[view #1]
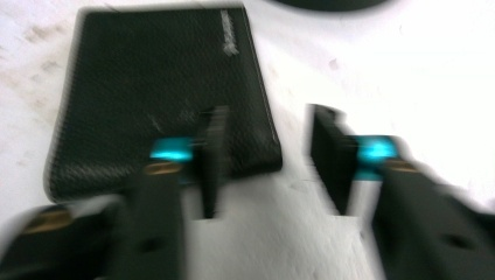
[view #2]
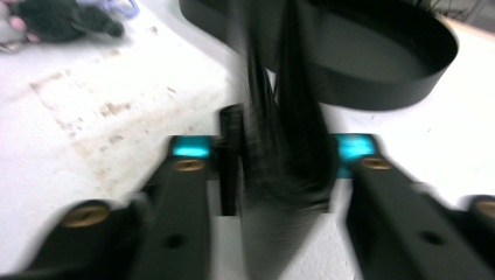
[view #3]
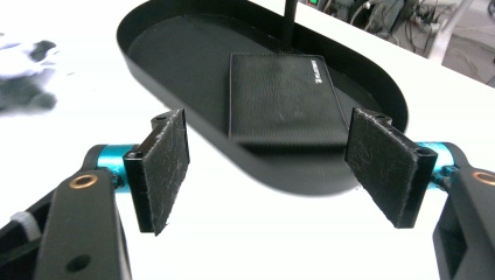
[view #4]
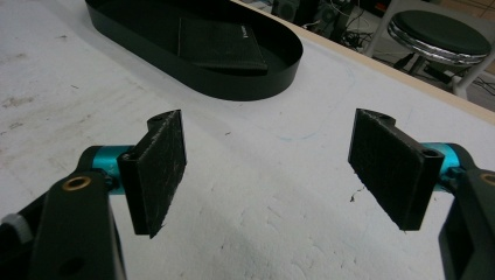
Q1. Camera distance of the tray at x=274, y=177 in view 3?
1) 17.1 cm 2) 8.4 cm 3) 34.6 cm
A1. 1

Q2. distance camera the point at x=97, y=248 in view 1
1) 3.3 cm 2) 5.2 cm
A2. 2

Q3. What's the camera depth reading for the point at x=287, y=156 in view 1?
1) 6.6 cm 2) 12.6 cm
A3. 2

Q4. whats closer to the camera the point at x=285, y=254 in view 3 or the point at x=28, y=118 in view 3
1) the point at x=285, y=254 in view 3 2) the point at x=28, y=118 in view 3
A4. 1

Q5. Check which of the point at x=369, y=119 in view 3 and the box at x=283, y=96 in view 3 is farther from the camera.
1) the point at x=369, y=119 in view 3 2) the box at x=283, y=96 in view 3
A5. 2

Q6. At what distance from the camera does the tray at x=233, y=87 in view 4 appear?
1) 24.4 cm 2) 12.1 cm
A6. 1

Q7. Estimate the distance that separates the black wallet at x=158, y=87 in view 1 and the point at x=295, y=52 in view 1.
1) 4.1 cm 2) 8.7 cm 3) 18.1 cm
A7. 2

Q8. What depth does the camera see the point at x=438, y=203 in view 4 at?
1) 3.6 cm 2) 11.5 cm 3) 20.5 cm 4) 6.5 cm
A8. 3

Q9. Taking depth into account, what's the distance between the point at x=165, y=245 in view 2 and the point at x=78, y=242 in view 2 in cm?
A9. 1.7 cm

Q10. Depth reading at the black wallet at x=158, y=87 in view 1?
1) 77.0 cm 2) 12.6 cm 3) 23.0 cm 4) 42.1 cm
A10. 2

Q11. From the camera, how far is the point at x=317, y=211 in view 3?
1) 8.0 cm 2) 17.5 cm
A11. 2

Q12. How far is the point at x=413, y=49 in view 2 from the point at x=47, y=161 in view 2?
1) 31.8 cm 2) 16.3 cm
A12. 1

